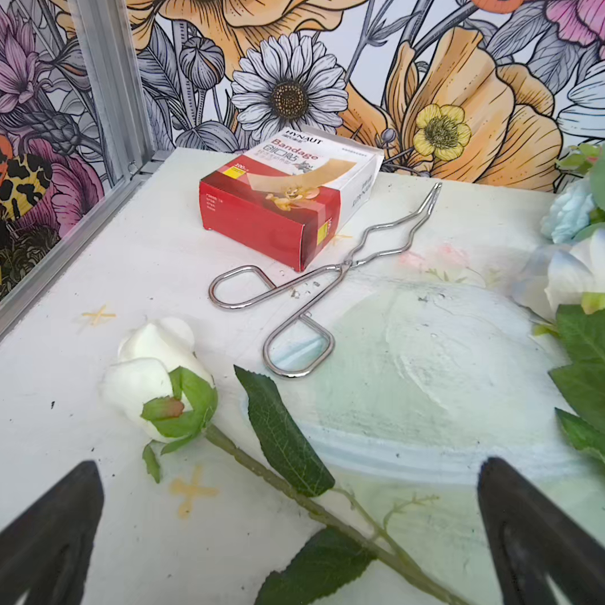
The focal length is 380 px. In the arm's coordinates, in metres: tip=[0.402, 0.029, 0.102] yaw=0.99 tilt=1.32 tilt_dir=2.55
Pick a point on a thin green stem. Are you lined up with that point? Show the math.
Thin green stem: pixel (217, 438)
Where the gripper would land if lowered straight down: (287, 585)
Error right in the image ≈ -0.038 m
Error up in the image ≈ 0.059 m
Image right, in the arm's axes = (cos(yaw), sin(yaw)) = (cos(0.99), sin(0.99)) = (0.549, 0.836)
Image up, in the arm's axes = (-sin(yaw), cos(yaw)) = (-0.836, 0.549)
Move = error right × image right + error up × image up = -0.038 × (0.549, 0.836) + 0.059 × (-0.836, 0.549) = (-0.070, 0.001) m
Goal = tip + move = (0.402, 0.029) + (-0.070, 0.001) = (0.332, 0.030) m
Distance to move = √((-0.070)² + 0.001²) = 0.070 m
Lined up (within 0.02 m)? 0.070 ≥ 0.02, so no
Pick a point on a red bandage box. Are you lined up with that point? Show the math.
Red bandage box: pixel (281, 197)
Where the gripper would land if lowered straight down: (287, 585)
Error right in the image ≈ -0.009 m
Error up in the image ≈ 0.212 m
Image right, in the arm's axes = (cos(yaw), sin(yaw)) = (cos(0.99), sin(0.99)) = (0.549, 0.836)
Image up, in the arm's axes = (-sin(yaw), cos(yaw)) = (-0.836, 0.549)
Move = error right × image right + error up × image up = -0.009 × (0.549, 0.836) + 0.212 × (-0.836, 0.549) = (-0.182, 0.109) m
Goal = tip + move = (0.402, 0.029) + (-0.182, 0.109) = (0.220, 0.138) m
Distance to move = √((-0.182)² + 0.109²) = 0.212 m
Lined up (within 0.02 m)? 0.212 ≥ 0.02, so no
